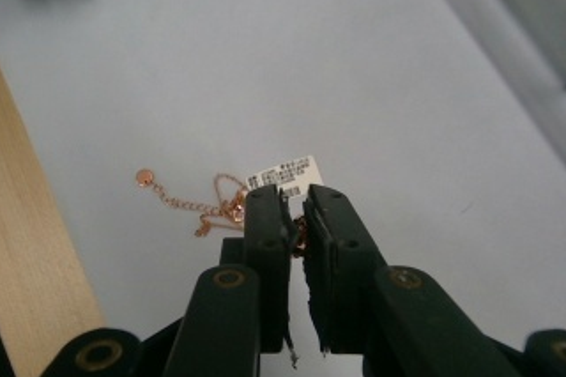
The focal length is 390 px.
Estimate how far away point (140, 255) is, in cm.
16.0
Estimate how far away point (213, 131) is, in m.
0.166
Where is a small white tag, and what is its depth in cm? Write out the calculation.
Location: (294, 174)
Endpoints: (278, 164), (289, 196)
Span in pixels = sqrt((289 - 278)**2 + (196 - 164)**2) = 34 px
Physical span ~ 1.4 cm
Depth = focal length * physical span / span in pixels = 390 * 1.4 / 34 = 16.1 cm
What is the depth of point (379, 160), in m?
0.161
